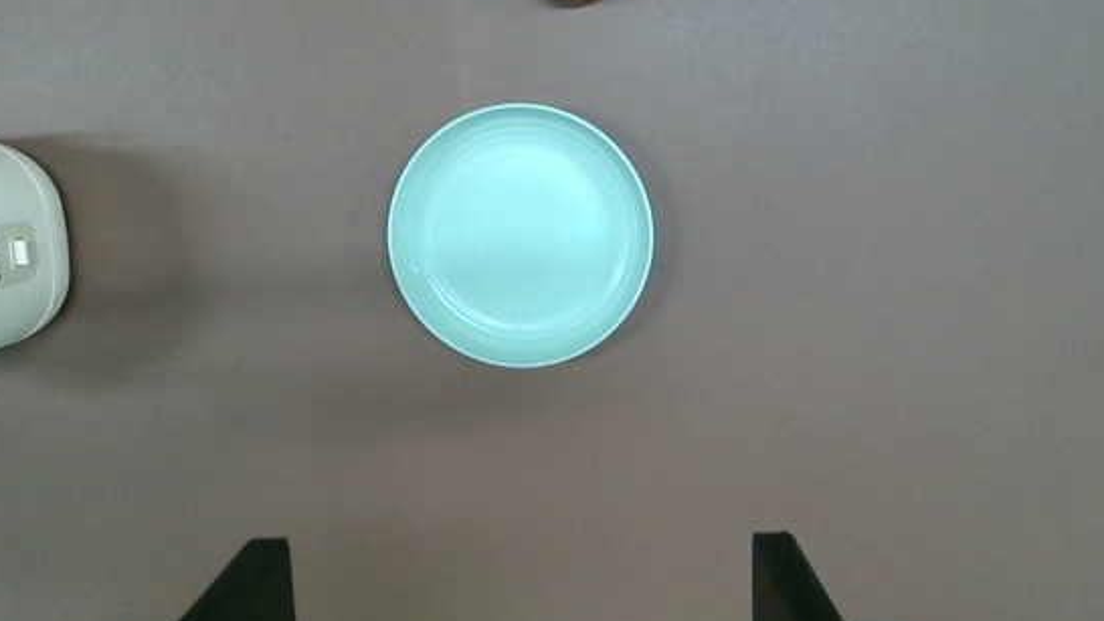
width of the plate at pixel (522, 237) in scene: 19.6 centimeters
